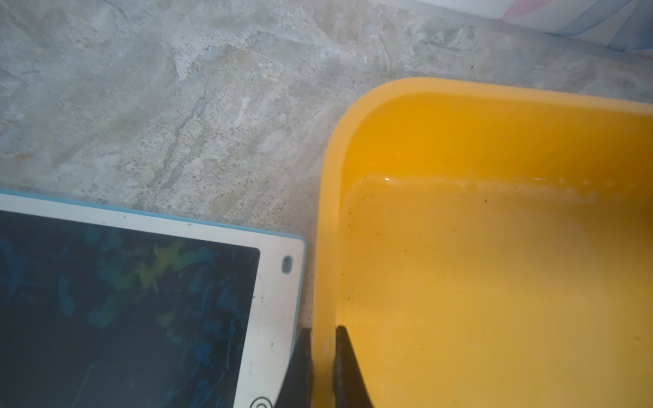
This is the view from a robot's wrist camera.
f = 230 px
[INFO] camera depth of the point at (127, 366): 12.4 centimeters.
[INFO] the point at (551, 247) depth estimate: 16.4 centimeters.
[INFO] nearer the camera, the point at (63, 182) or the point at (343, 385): The point at (343, 385).
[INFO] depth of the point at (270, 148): 16.3 centimeters.
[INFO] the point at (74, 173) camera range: 14.3 centimeters.
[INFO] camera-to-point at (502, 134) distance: 13.1 centimeters.
